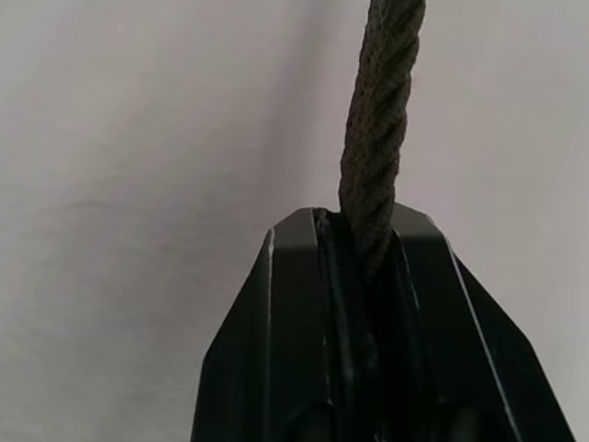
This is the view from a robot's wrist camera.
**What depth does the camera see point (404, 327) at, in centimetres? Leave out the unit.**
6.5

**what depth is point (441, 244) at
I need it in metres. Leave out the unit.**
0.072

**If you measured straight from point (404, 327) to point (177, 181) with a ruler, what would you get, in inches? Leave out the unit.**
3.8

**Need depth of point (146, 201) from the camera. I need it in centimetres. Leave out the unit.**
14.7

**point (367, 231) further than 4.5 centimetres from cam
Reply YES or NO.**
YES.

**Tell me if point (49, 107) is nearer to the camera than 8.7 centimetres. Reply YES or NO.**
NO.

